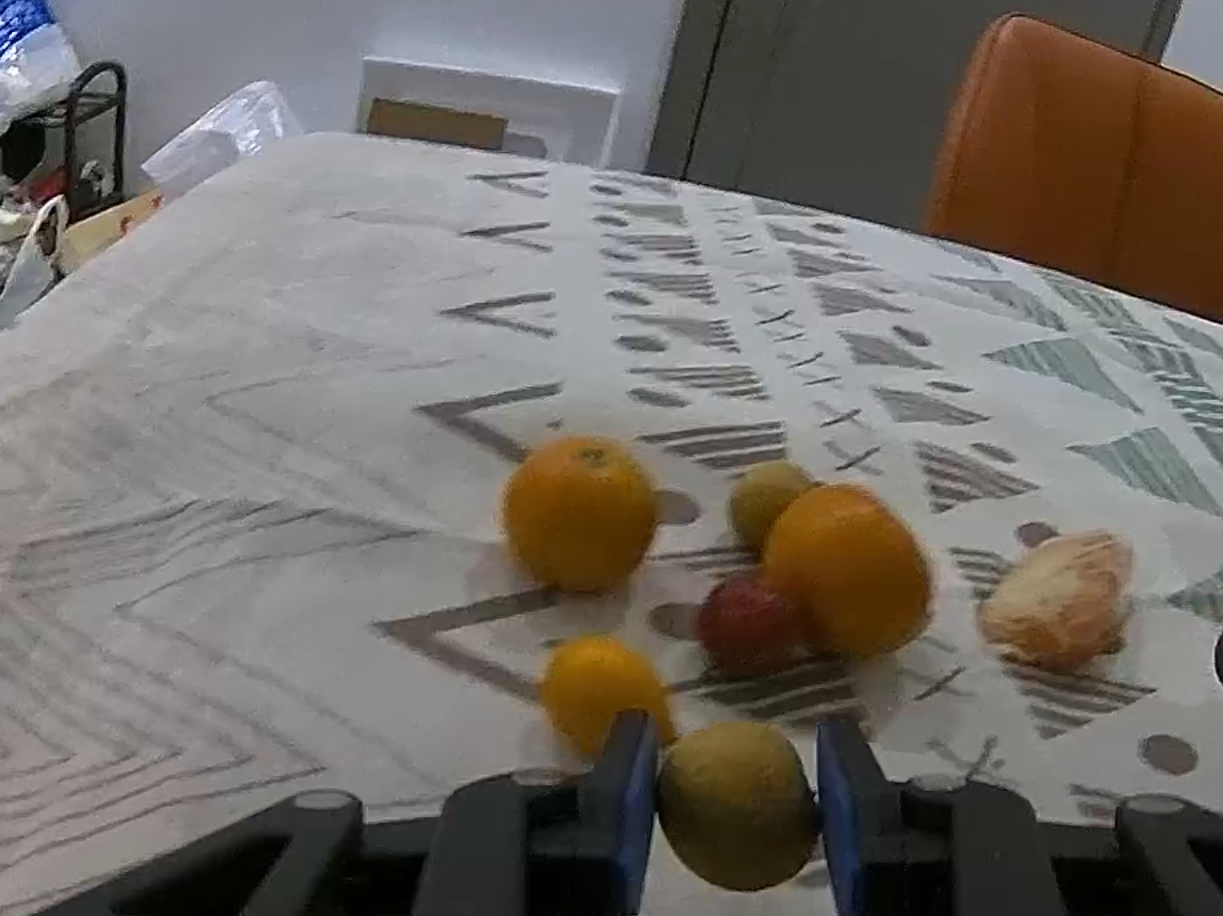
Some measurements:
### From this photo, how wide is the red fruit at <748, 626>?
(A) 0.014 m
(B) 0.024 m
B

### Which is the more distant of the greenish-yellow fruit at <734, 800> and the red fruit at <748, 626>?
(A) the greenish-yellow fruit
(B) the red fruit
B

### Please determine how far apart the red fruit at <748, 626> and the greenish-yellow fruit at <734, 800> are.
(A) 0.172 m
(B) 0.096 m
B

